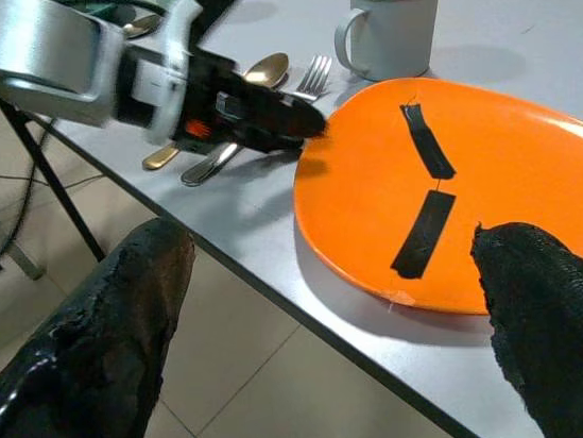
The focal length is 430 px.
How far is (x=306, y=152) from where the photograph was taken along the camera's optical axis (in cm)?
30.9

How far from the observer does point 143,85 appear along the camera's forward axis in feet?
0.797

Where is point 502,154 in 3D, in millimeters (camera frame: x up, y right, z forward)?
(45, 150, 300)

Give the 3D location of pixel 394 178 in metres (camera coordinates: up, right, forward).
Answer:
(0.028, 0.072, 0.298)

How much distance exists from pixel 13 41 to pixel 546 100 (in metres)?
0.372

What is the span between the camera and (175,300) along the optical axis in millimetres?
90

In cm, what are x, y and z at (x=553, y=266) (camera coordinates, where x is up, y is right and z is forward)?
(-0.8, 4.6, 7.4)

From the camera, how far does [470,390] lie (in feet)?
0.635

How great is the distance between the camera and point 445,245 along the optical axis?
0.819 ft

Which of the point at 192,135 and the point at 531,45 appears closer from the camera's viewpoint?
the point at 192,135

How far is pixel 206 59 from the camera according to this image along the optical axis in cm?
25.9

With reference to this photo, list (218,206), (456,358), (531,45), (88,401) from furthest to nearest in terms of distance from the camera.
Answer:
(531,45), (218,206), (456,358), (88,401)

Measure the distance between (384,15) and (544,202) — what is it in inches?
7.82

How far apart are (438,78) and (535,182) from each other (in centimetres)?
15.9

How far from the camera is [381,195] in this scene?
0.287 m

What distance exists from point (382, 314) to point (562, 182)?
15.5cm

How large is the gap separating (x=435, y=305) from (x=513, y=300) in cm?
13.9

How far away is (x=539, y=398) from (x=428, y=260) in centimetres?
17.2

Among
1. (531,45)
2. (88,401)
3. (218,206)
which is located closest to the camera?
(88,401)

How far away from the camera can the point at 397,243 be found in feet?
0.840

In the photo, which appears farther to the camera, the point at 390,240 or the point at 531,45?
the point at 531,45

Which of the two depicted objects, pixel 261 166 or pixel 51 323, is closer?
pixel 51 323

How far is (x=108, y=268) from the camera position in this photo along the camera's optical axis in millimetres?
74
